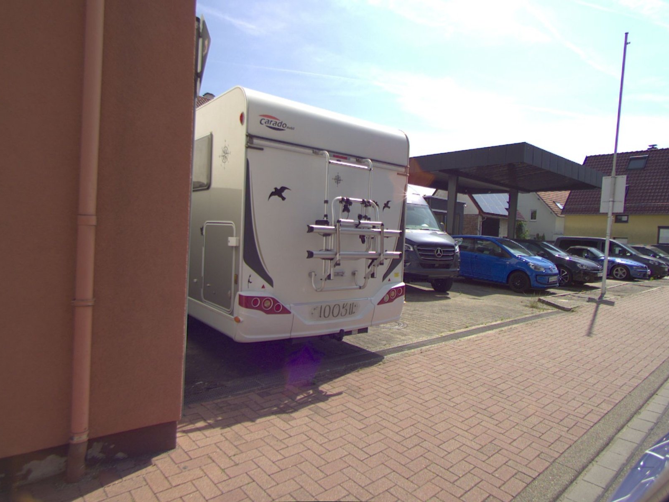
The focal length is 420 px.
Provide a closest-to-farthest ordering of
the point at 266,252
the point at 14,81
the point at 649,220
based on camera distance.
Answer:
the point at 14,81, the point at 266,252, the point at 649,220

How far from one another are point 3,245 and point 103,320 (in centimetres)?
449

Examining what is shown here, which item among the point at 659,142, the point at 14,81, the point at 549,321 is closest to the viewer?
the point at 14,81

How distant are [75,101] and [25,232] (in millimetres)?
906

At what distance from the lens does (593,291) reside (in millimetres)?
12023

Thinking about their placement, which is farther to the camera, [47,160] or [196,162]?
[196,162]

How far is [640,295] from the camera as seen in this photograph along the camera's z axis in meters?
11.2

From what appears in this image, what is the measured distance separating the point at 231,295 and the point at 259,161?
1.23 m

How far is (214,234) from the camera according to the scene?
3662mm

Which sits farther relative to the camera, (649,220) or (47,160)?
(649,220)

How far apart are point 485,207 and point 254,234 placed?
3629cm

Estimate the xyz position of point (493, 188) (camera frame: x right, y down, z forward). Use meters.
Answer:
(8.50, -3.26, 22.45)

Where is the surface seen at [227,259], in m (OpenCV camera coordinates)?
(-0.98, 0.08, 3.77)

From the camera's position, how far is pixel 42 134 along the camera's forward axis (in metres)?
2.05

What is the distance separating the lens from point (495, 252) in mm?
11479

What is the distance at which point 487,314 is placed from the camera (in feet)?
26.0

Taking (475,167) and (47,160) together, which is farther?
(475,167)

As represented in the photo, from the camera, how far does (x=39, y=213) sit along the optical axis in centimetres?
208

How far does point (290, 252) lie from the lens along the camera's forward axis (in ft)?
13.7

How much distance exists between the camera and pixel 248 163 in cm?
381

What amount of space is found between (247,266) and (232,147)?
1065 mm

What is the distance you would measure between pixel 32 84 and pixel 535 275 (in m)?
11.5

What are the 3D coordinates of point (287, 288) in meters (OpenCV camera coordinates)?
(-0.47, 0.37, 4.17)
